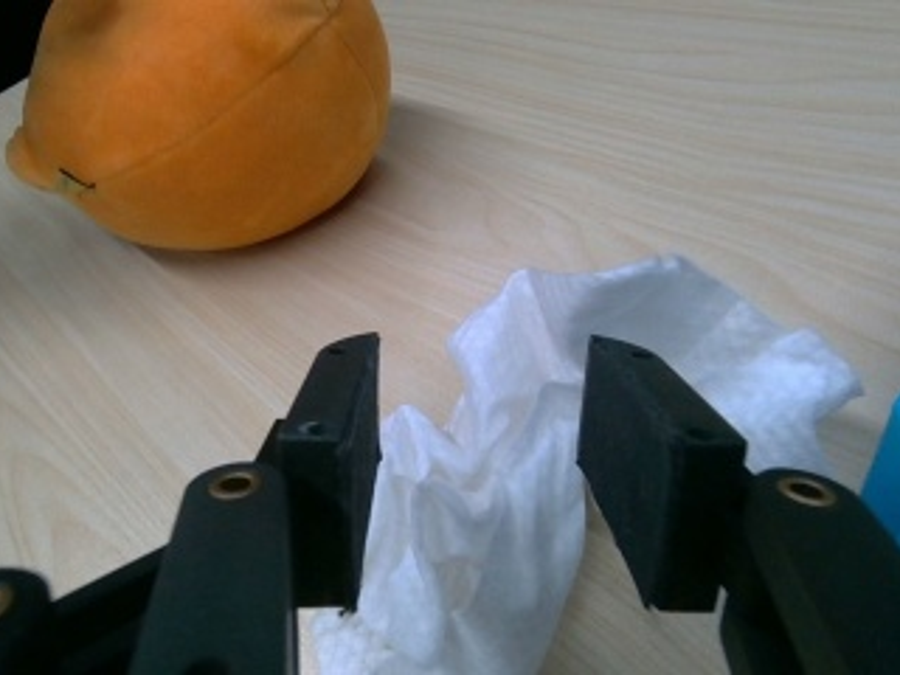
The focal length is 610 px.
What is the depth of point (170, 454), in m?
0.194
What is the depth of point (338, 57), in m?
0.200
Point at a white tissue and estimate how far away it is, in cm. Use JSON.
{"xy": [473, 552], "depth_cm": 10.3}
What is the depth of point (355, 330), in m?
0.207
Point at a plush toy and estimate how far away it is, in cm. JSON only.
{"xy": [201, 130], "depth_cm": 19.4}
